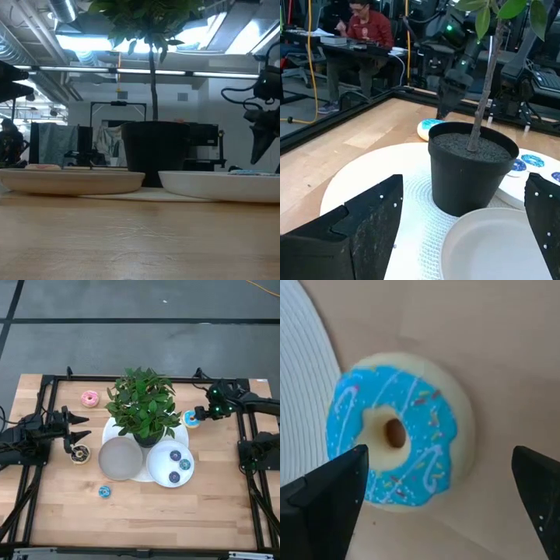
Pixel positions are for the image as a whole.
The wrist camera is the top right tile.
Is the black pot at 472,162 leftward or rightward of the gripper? right
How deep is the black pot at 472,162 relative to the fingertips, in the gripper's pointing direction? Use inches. 6.5 in
